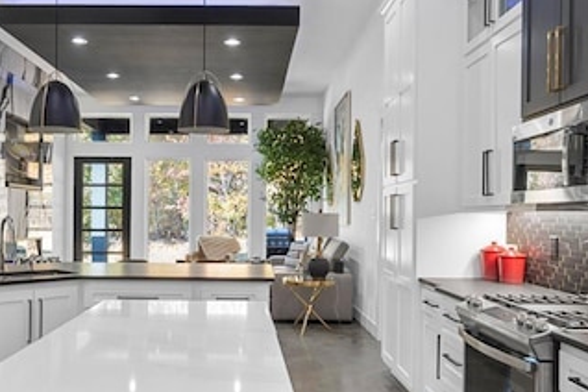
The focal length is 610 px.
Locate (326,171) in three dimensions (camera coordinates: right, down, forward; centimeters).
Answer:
(47, -38, 939)

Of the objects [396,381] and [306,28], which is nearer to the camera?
[396,381]

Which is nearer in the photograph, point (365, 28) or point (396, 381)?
point (396, 381)

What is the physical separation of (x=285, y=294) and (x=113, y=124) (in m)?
4.63

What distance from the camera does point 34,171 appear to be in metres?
7.62

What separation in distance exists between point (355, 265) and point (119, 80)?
3.70 meters

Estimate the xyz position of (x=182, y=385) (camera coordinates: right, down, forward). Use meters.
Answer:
(-0.27, 0.46, 1.44)

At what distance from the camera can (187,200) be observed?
32.2 feet

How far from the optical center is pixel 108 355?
1713 mm

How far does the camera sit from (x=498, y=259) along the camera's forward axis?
13.0 ft

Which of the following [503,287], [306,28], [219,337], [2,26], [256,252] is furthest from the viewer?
[256,252]

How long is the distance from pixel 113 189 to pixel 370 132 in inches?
196

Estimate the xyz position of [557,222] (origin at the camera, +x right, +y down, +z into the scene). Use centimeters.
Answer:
(144, 15, 352)

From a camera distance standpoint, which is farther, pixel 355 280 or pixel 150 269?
pixel 355 280

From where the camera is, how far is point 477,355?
2.86 meters

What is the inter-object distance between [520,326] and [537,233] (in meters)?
1.46

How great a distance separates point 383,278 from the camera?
4970 millimetres

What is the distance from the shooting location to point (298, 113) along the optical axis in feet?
33.2

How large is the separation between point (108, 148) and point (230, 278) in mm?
6497

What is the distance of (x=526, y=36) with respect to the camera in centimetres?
300

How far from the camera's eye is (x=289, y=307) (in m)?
7.10

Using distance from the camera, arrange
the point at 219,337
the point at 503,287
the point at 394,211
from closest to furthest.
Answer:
the point at 219,337
the point at 503,287
the point at 394,211

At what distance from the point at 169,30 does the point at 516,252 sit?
356cm
